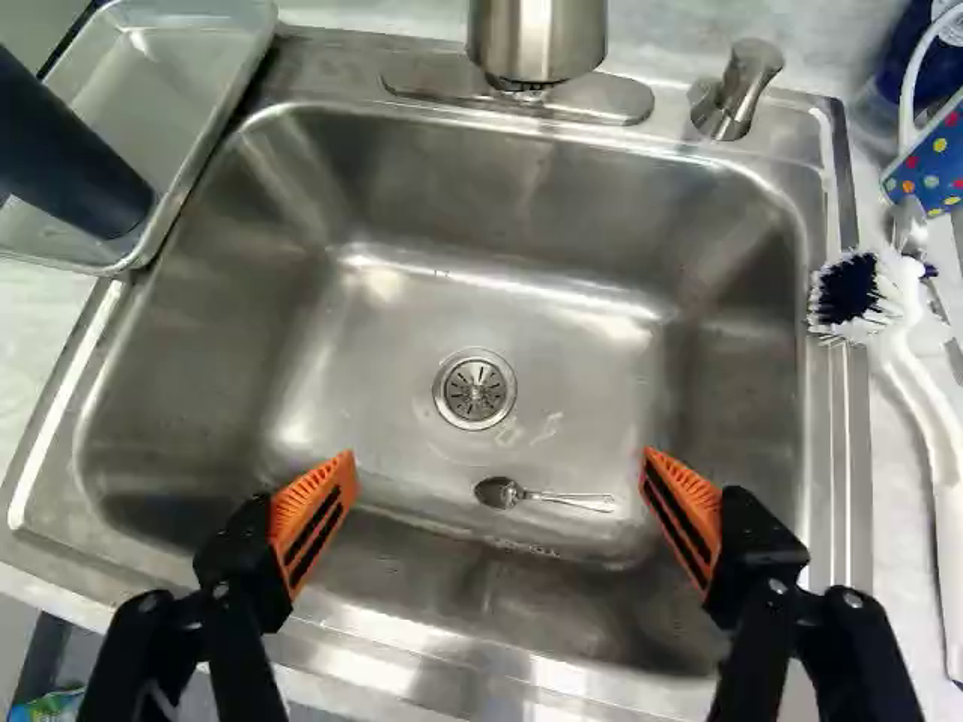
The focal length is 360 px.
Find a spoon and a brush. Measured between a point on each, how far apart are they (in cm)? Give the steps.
Spoon: at (562, 498), depth ~ 43.0 cm
Brush: at (853, 295), depth ~ 23.5 cm
Offset across the image ~ 25.6 cm
Depth offset = 43.0 - 23.5 = 19.5 cm
Distance = sqrt(offset across the image**2 + depth offset**2) = sqrt(25.6**2 + 19.5**2) = 32.2 cm
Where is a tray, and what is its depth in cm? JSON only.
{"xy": [170, 68], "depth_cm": 36.8}
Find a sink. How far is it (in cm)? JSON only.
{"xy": [361, 318], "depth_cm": 50.2}
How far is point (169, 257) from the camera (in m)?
0.31
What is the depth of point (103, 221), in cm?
29.3
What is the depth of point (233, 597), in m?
0.10
